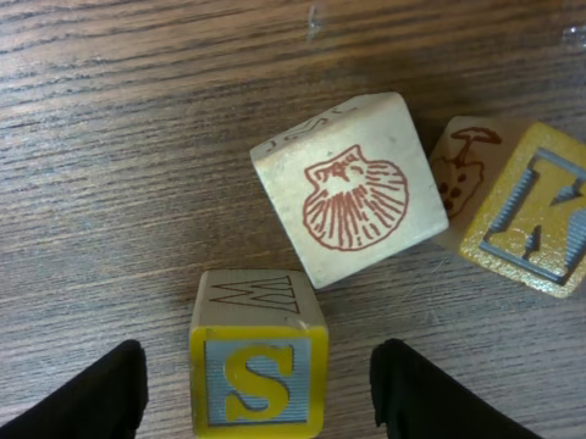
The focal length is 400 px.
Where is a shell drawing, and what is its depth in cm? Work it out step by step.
Location: (355, 205)
Edges: (304, 224), (405, 175)
Span in the image = √((405 - 304)² + (224 - 175)²) = 112 px
Real span ≈ 2.1 cm
Distance = focal length · real span / span in the image = 400 · 2.1 / 112 = 7.5 cm
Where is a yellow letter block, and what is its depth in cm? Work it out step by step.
Location: (540, 199)
Edges: (490, 268), (558, 132)
Span in the image = √((558 - 490)² + (268 - 132)²) = 152 px
Real span ≈ 2.9 cm
Distance = focal length · real span / span in the image = 400 · 2.9 / 152 = 7.6 cm
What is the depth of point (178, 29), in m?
0.094
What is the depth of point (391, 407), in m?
0.089
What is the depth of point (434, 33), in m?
0.097
